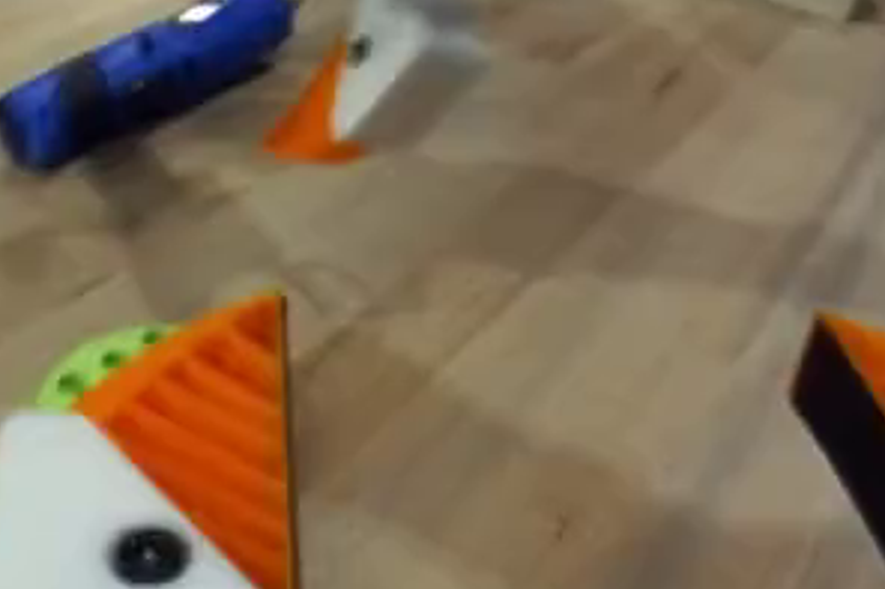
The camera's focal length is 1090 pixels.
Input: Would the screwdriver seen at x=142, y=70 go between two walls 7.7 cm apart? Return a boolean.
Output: True
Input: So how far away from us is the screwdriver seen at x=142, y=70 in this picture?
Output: 21.2 in.
